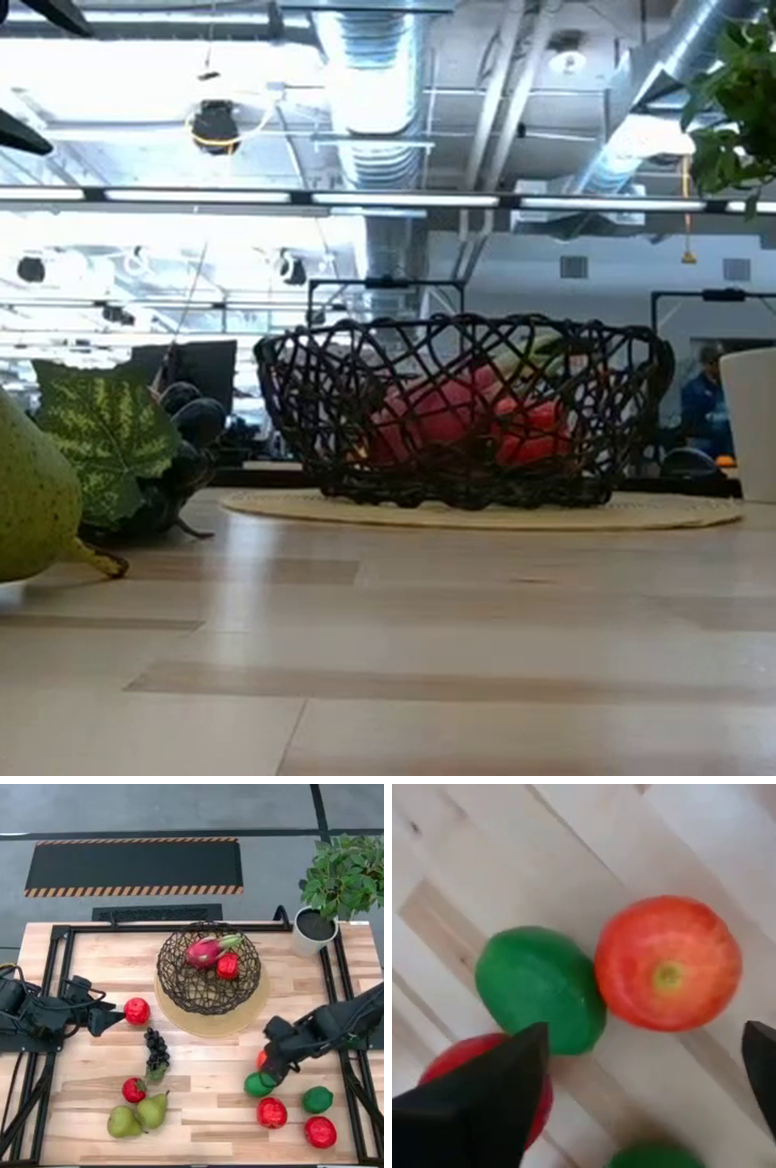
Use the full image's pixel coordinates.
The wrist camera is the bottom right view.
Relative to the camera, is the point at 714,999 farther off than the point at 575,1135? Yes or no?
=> no
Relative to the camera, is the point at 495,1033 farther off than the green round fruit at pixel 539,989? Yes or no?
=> yes
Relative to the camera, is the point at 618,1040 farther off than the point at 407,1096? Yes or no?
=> yes
